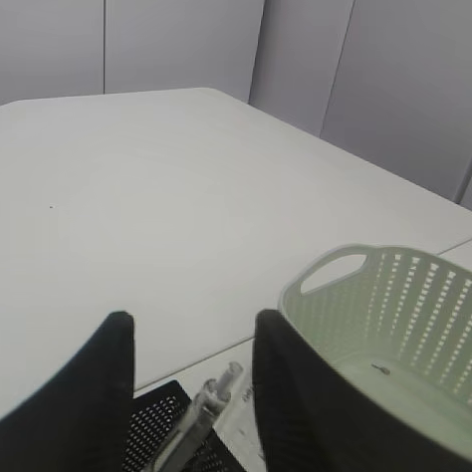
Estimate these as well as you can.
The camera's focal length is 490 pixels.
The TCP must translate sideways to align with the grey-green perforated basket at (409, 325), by 159 millimetres to the right.
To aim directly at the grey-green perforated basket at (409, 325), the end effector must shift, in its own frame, down.
